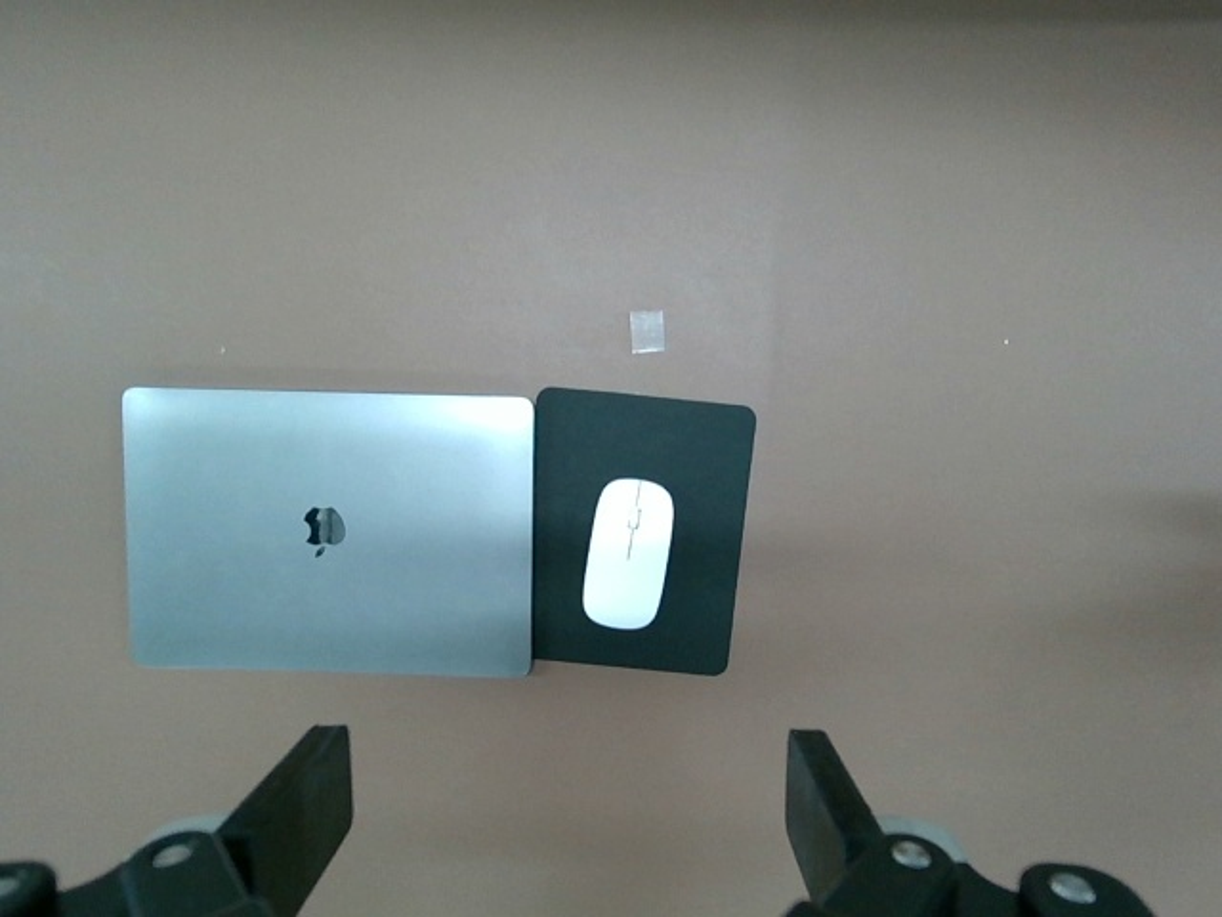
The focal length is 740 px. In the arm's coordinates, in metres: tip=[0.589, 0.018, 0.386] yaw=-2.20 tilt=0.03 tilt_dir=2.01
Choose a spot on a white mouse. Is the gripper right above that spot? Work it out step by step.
White mouse: at (634, 516)
Going straight down, the gripper lands at: (611, 491)
Gap right in the image ≈ 0.017 m
Gap up in the image ≈ -0.018 m
Image right, in the arm's axes = (cos(yaw), sin(yaw)) = (cos(-2.20), sin(-2.20)) = (-0.589, -0.808)
Image up, in the arm's axes = (-sin(yaw), cos(yaw)) = (0.808, -0.589)
Move = gap right × image right + gap up × image up = 0.017 × (-0.589, -0.808) + (-0.018) × (0.808, -0.589) = (-0.025, -0.003) m
Goal = tip + move = (0.589, 0.018) + (-0.025, -0.003) = (0.564, 0.015) m
Distance to move = √((-0.025)² + (-0.003)²) = 0.025 m
Lined up (within 0.02 m)? 0.025 ≥ 0.02, so no
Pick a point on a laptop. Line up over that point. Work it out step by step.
Laptop: at (316, 530)
Going straight down, the gripper lands at: (611, 491)
Gap right in the image ≈ -0.216 m
Gap up in the image ≈ -0.024 m
Image right, in the arm's axes = (cos(yaw), sin(yaw)) = (cos(-2.20), sin(-2.20)) = (-0.589, -0.808)
Image up, in the arm's axes = (-sin(yaw), cos(yaw)) = (0.808, -0.589)
Move = gap right × image right + gap up × image up = -0.216 × (-0.589, -0.808) + (-0.024) × (0.808, -0.589) = (0.108, 0.189) m
Goal = tip + move = (0.589, 0.018) + (0.108, 0.189) = (0.697, 0.207) m
Distance to move = √(0.108² + 0.189²) = 0.218 m
Lined up already (within 0.02 m)? 0.218 ≥ 0.02, so no
